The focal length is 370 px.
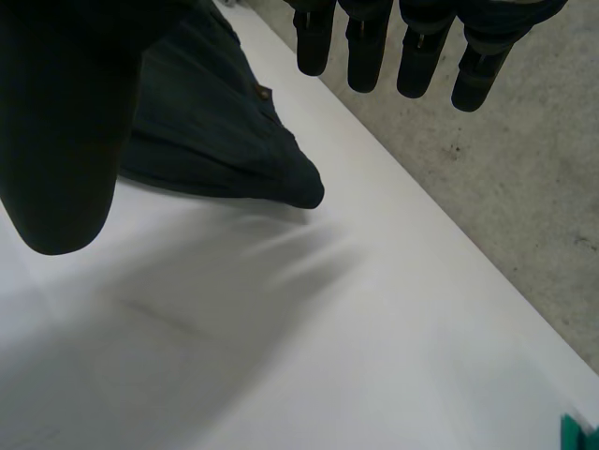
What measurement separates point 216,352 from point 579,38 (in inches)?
20.54

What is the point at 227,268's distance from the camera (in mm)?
201

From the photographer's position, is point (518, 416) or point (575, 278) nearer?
point (518, 416)

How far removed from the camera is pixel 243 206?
0.246 m

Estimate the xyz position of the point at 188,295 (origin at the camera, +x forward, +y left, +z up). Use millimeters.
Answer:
(175, 51, -35)

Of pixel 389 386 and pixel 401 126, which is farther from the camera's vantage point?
pixel 401 126

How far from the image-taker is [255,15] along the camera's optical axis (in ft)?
2.172

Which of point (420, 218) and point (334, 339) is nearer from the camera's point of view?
point (334, 339)

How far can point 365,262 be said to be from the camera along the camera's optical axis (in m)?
0.291

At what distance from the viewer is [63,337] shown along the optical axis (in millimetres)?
132

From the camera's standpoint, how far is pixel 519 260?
50.4 cm

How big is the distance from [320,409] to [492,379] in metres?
0.189

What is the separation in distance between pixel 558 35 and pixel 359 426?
1.630 feet

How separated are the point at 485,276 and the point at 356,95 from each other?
340 mm

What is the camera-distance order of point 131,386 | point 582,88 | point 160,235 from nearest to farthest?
point 131,386, point 160,235, point 582,88

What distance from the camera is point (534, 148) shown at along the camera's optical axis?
0.470m

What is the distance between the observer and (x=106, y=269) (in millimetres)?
159

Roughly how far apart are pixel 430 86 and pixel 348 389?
471mm

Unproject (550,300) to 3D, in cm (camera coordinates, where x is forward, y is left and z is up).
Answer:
(49.0, -34.2, -10.5)

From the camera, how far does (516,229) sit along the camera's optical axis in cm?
49.9

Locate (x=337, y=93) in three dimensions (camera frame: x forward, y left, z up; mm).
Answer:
(620, -69, 216)

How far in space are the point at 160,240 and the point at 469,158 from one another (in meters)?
0.468

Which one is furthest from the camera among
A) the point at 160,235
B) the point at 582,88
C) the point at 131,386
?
the point at 582,88
